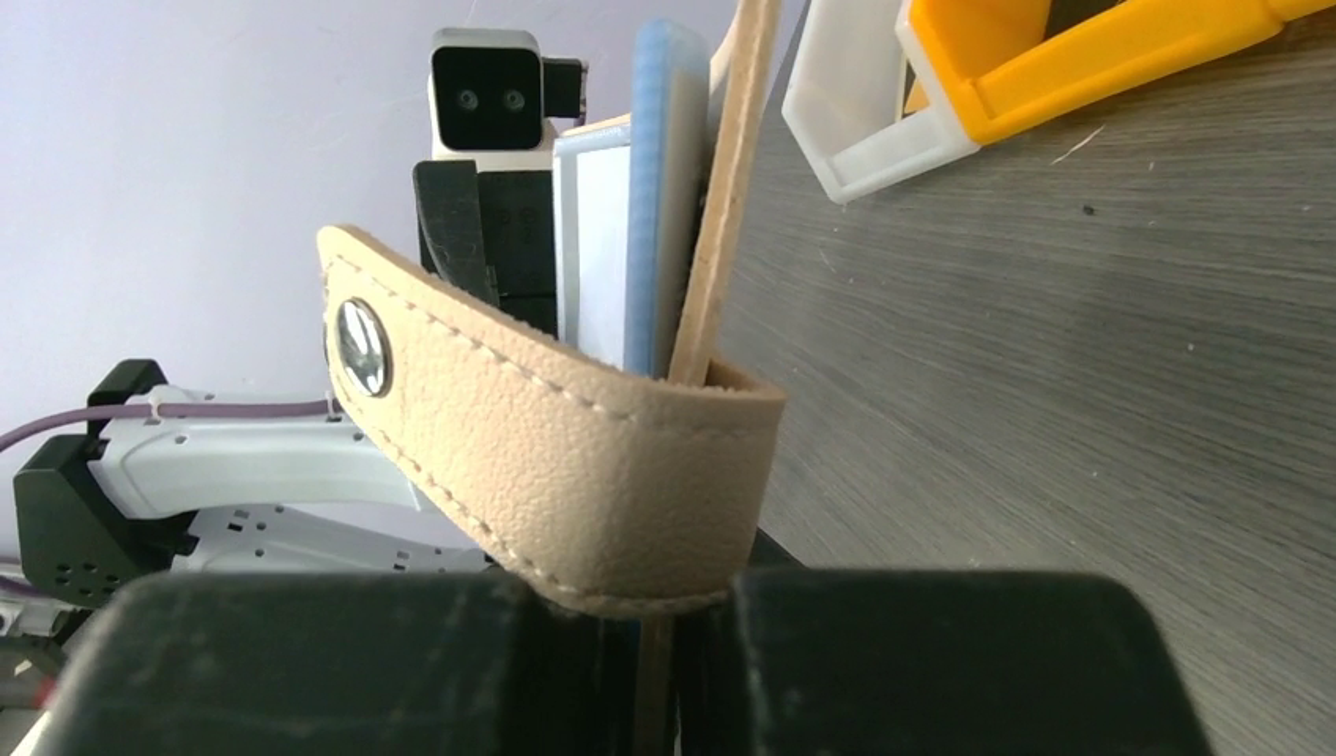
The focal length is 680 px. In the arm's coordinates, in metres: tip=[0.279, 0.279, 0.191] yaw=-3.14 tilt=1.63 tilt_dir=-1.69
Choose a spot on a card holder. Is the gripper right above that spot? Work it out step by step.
Card holder: pixel (591, 465)
Going straight down, the gripper lands at: (1189, 627)
Error right in the picture ~ 0.057 m (measured parallel to the ground, though from here the point appears left of the landing spot)
Error up in the picture ~ -0.056 m (measured parallel to the ground, though from here the point appears above the landing spot)
Picture right, in the arm's axes = (cos(yaw), sin(yaw)) = (cos(-3.14), sin(-3.14)) = (-1.000, -0.002)
Picture up, in the arm's axes = (-sin(yaw), cos(yaw)) = (0.002, -1.000)
Move = error right * picture right + error up * picture up = 0.057 * (-1.000, -0.002) + (-0.056) * (0.002, -1.000) = (-0.057, 0.056) m
New position = tip + move = (0.279, 0.279) + (-0.057, 0.056) = (0.222, 0.335) m
Distance to move = sqrt((-0.057)**2 + 0.056**2) = 0.080 m
Lined up (within 0.02 m)? 0.080 >= 0.02, so no
